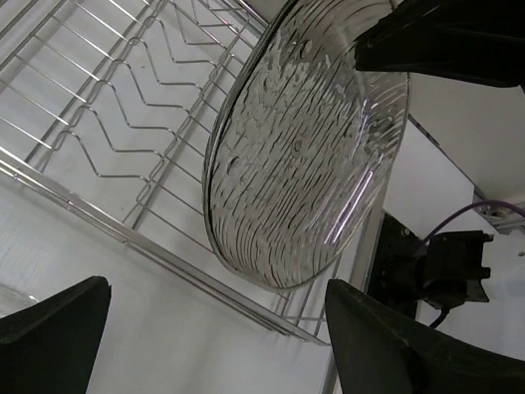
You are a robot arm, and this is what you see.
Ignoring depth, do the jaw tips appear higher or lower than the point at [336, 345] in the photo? Higher
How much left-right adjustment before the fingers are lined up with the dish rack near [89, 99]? 140 mm left
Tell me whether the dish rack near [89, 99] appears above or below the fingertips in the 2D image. Above
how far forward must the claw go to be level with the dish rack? Approximately 286 mm
